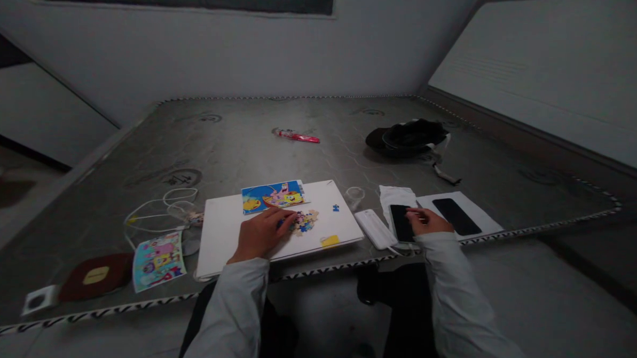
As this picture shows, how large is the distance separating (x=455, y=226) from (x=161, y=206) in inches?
38.15

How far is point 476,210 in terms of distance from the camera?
0.571m

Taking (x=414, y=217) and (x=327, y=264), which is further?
(x=327, y=264)

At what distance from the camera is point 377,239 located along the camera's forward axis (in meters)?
0.460

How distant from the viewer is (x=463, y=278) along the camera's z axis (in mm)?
250

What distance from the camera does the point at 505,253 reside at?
0.981 meters

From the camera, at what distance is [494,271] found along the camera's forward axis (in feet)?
3.262

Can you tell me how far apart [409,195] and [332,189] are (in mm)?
332

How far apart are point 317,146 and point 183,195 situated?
23.83 inches

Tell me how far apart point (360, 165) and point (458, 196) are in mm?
404

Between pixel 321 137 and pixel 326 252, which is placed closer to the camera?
pixel 326 252

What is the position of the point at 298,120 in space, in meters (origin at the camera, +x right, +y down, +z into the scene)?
(-0.120, -0.483, 1.050)

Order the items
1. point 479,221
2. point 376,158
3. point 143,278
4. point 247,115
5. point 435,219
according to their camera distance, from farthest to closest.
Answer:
point 247,115
point 376,158
point 479,221
point 143,278
point 435,219

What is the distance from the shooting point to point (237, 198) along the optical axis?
1.407 ft

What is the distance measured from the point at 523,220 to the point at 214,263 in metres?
0.977

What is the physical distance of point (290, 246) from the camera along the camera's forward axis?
13.68 inches

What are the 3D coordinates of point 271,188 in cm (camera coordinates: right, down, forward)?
(-12.9, 3.4, 45.5)

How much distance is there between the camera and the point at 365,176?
68.1cm

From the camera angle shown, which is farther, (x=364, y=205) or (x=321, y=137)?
(x=321, y=137)

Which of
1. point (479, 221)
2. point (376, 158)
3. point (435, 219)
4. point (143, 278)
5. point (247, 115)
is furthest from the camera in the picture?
point (247, 115)

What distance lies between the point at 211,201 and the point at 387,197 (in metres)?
0.551

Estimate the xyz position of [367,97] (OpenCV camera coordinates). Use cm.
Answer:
(39.2, -85.8, 135.2)

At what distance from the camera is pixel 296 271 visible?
423 mm
